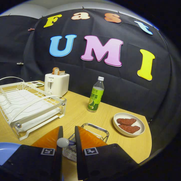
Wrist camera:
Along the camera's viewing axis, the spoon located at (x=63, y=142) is 2.8 inches out.
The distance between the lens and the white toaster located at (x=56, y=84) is 17.2 inches.
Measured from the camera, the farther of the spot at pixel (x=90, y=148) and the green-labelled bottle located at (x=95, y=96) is the green-labelled bottle located at (x=95, y=96).
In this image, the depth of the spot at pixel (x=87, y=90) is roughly 27.8 inches.
